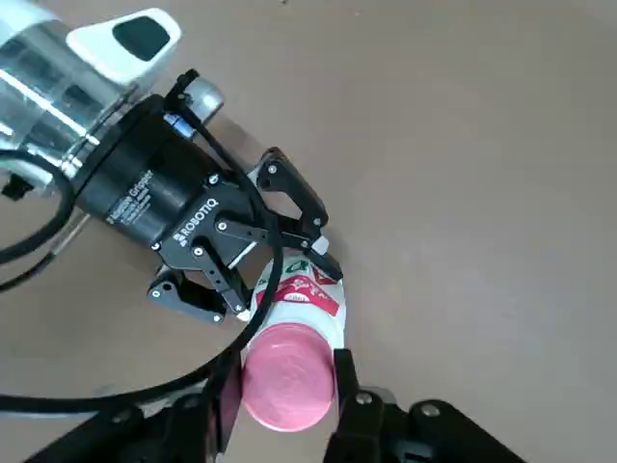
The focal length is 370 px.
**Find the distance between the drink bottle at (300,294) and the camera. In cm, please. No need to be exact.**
approximately 18 centimeters

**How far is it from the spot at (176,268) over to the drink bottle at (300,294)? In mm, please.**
approximately 77 millimeters

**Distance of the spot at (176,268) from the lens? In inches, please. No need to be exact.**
approximately 8 inches

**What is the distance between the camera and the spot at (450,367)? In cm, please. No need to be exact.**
approximately 36 centimeters

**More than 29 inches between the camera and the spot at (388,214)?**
nope

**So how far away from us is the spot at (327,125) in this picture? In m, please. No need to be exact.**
approximately 0.35 meters

